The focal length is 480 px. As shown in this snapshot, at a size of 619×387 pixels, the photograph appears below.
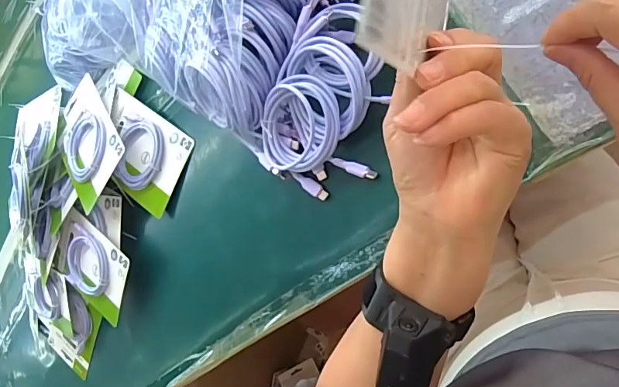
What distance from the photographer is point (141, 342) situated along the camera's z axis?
0.596 meters

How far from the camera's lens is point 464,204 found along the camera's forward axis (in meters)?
0.240

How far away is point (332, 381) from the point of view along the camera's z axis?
342 millimetres

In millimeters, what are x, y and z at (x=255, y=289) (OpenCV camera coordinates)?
(-57, 95, 482)

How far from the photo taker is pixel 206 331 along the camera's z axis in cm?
52.3

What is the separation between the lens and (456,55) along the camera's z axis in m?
0.219

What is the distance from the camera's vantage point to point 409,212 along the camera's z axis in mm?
266

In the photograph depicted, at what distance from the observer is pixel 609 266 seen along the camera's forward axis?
384 millimetres

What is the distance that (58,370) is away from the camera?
2.449ft

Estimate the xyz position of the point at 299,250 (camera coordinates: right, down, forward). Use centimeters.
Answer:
(-0.9, 5.2, 44.6)

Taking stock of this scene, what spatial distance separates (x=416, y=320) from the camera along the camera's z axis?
0.789ft
